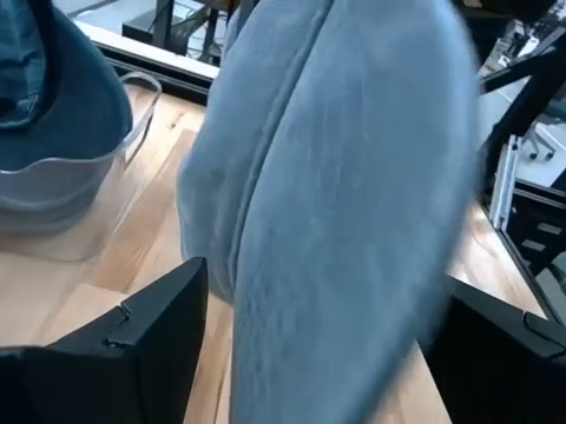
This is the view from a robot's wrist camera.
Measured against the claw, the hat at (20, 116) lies left.
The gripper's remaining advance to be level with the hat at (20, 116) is 228 mm.
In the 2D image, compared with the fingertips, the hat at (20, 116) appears higher.
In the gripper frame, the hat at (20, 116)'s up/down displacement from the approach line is 26 mm up.
